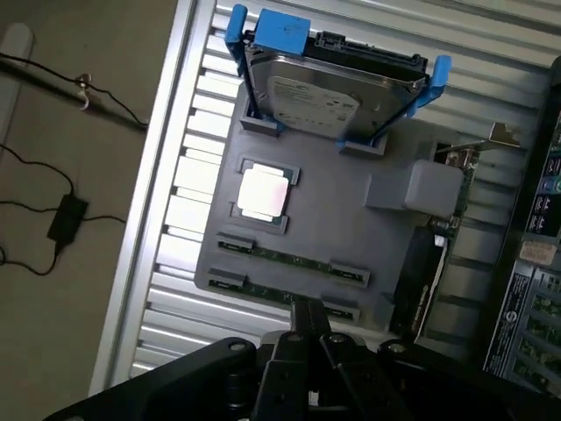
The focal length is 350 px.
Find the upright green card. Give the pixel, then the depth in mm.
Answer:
(438, 231), 267 mm

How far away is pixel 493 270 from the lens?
33.4 centimetres

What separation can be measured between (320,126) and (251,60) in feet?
0.347

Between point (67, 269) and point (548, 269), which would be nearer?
point (548, 269)

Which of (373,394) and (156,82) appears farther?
(156,82)

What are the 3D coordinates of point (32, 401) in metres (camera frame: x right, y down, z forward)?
(-0.886, 0.670, 1.226)

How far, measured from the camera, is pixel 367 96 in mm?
202

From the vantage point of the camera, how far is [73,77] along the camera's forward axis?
117.8 cm

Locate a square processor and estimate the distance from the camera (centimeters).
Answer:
(260, 195), 31.7 centimeters

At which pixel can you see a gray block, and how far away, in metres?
[412, 188], 0.194 metres

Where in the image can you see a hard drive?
[324, 91]

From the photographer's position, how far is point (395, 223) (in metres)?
0.329

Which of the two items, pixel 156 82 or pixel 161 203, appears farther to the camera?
pixel 156 82

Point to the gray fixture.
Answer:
(351, 236)

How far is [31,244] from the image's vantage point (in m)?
1.192

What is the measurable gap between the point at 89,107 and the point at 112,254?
0.781 meters

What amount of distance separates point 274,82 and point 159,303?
9.65 inches

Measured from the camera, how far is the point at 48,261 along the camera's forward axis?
1.193 m

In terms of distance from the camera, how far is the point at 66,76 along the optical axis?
46.42 inches

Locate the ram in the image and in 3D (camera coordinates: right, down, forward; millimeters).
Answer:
(267, 293), at (-11, 76, 332)

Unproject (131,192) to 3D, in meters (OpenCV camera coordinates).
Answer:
(-0.503, -0.075, 1.171)

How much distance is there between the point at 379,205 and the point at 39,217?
129.1 cm

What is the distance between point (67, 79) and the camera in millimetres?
1166
